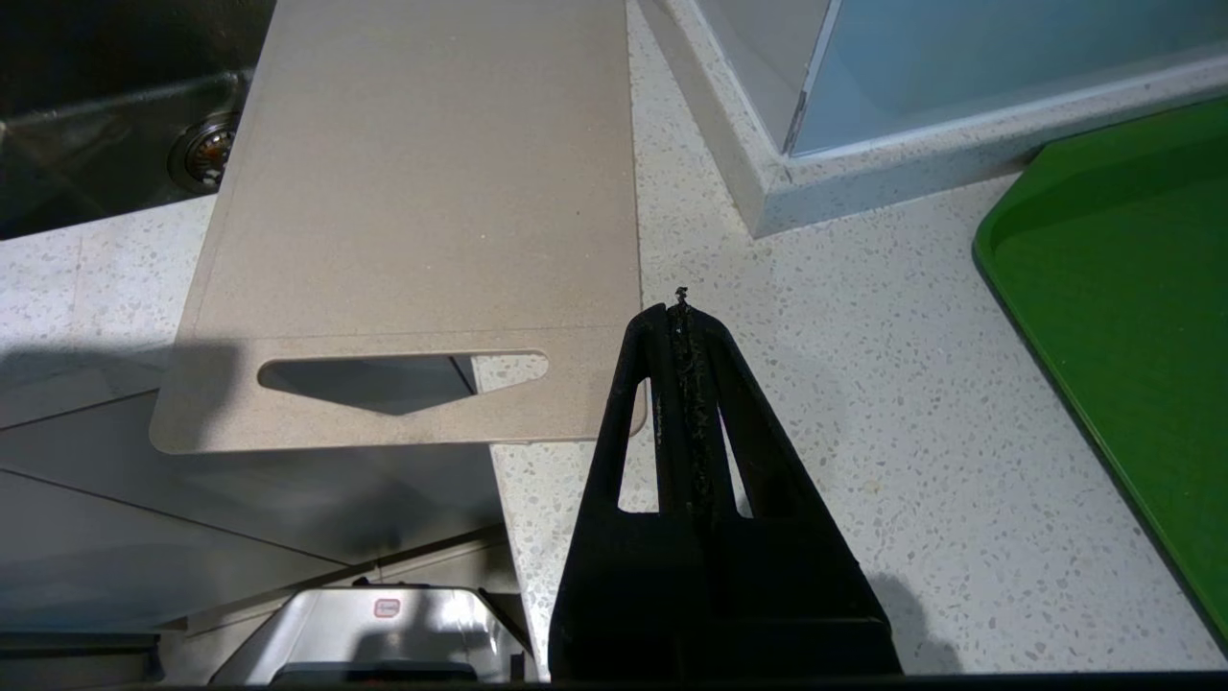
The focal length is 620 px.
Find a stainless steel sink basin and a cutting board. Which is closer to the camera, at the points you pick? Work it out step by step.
Stainless steel sink basin: pixel (126, 70), depth ≈ 66.3 cm
Cutting board: pixel (424, 222), depth ≈ 37.5 cm
Comparison: 37.5 < 66.3
Closer: cutting board
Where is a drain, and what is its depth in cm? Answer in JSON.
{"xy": [198, 159], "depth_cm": 66.3}
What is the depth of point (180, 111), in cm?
68.6
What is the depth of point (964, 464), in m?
0.314
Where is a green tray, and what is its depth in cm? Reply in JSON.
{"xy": [1101, 236], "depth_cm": 37.3}
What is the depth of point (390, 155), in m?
0.397
